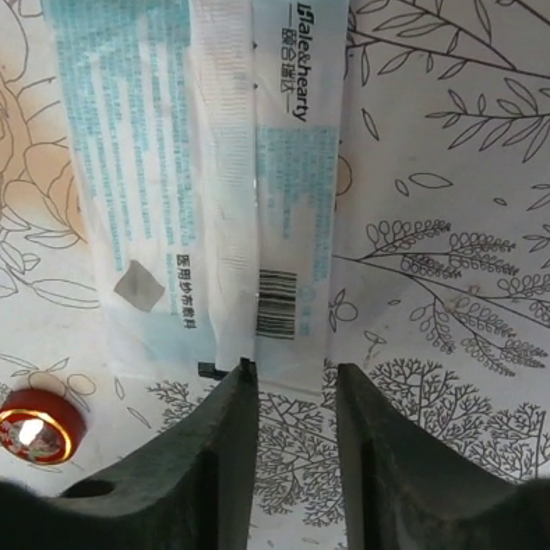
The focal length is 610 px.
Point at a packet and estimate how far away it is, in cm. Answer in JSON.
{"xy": [200, 43], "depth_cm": 12.0}
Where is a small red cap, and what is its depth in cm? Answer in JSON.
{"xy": [39, 427], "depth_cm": 17.7}
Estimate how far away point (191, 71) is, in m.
0.123
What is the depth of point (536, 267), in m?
0.141
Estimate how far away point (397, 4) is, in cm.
11.3
